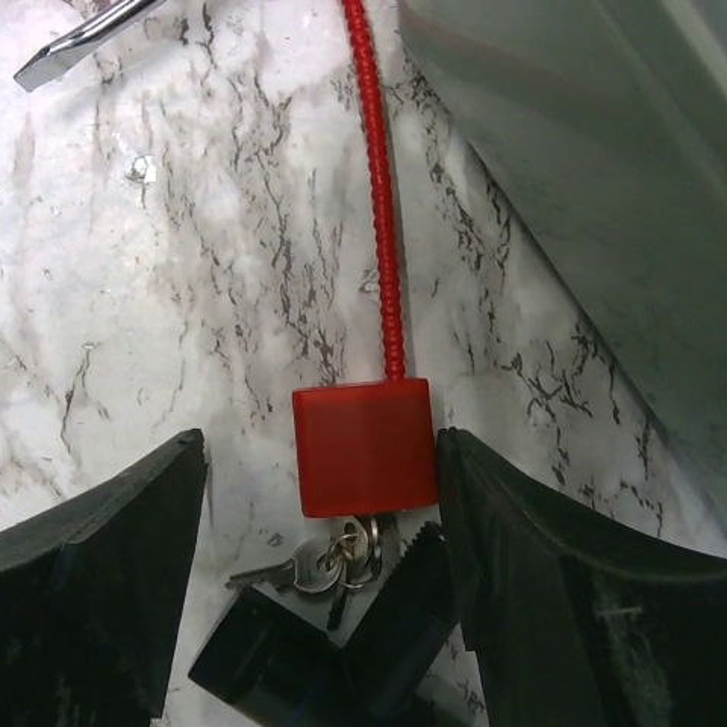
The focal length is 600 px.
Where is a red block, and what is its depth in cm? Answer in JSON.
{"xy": [365, 438], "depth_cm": 14.1}
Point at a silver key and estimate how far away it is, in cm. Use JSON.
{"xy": [308, 571], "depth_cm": 15.9}
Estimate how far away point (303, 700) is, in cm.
13.8
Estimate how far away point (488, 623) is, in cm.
10.4
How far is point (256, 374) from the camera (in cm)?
15.9
